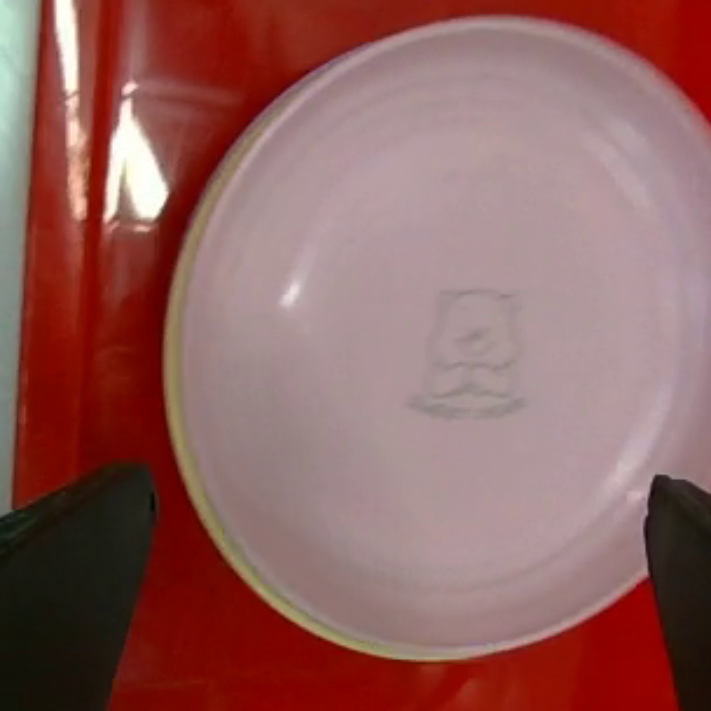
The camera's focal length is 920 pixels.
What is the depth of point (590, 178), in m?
0.32
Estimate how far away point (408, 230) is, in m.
0.30
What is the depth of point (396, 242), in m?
0.30
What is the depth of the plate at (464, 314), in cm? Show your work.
Actual size ≈ 20.0 cm
Opposite edges: (394, 36), (534, 640)
Apparent size = √((534 - 394)² + (640 - 36)²) = 620 px
Distance from the camera = focal length · actual size / apparent size = 920 · 20.0 / 620 = 29.7 cm
